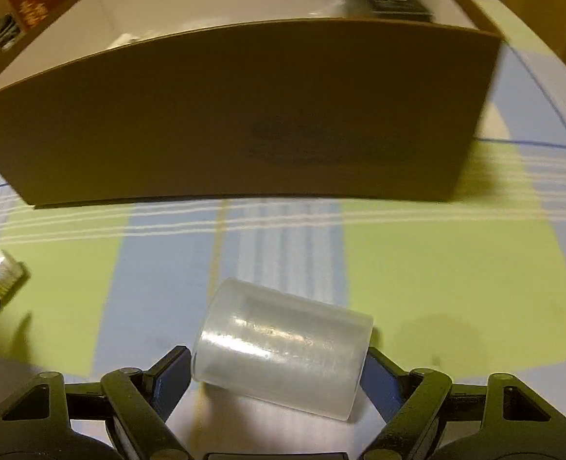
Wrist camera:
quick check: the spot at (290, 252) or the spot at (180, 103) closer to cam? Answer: The spot at (180, 103)
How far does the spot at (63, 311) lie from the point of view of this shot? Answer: Roughly 20.4 cm
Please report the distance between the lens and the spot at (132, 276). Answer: Roughly 21.3 cm
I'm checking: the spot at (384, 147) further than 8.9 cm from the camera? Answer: Yes
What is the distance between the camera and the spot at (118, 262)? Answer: Roughly 22.2 cm
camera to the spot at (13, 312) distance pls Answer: Roughly 20.8 cm
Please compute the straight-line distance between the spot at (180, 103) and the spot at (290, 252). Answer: Roughly 10.4 cm
